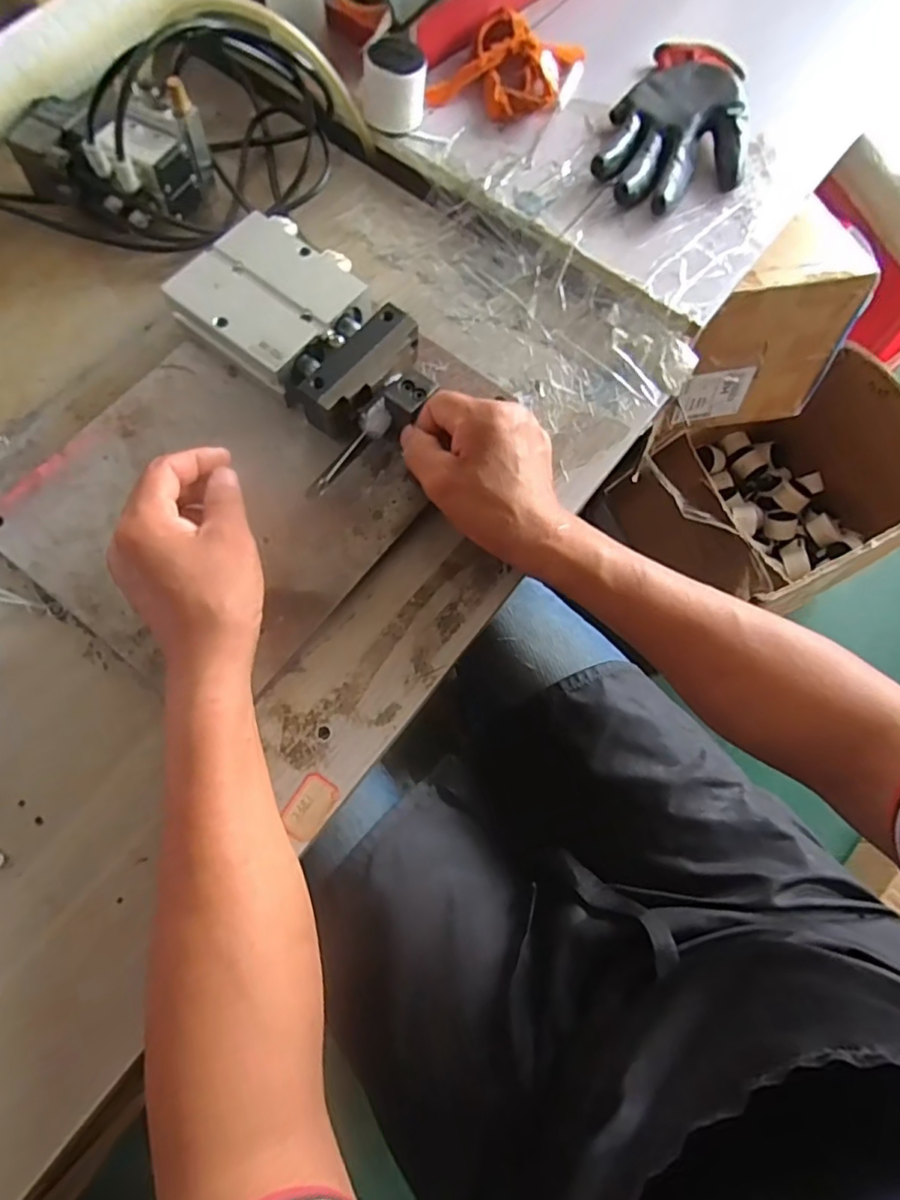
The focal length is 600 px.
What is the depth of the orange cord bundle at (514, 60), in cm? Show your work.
Edge pixels: (503, 10), (441, 107)
Real size ≈ 10.1 cm
Size in the image = √((503 − 441)² + (107 − 10)²) = 115 px
Depth = focal length × real size / size in the image = 600 × 10.1 / 115 = 52.7 cm
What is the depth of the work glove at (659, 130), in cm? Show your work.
Edge pixels: (663, 42), (663, 215)
Real size ≈ 14.8 cm
Size in the image = 215 − 42 = 173 px
Depth = focal length × real size / size in the image = 600 × 14.8 / 173 = 51.3 cm
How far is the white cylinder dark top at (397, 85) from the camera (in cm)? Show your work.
Edge pixels: (397, 33), (390, 136)
Real size ≈ 8.5 cm
Size in the image = √((397 − 390)² + (136 − 33)²) = 103 px
Depth = focal length × real size / size in the image = 600 × 8.5 / 103 = 49.5 cm
